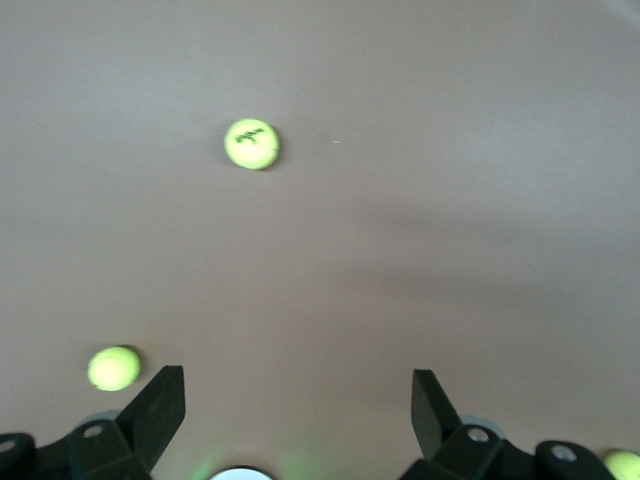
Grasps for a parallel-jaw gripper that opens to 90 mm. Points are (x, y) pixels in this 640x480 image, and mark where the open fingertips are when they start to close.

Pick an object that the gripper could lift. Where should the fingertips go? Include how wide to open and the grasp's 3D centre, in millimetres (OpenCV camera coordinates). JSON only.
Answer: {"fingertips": [[249, 175], [257, 112]], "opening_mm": 88, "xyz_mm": [-98, -140, 547]}

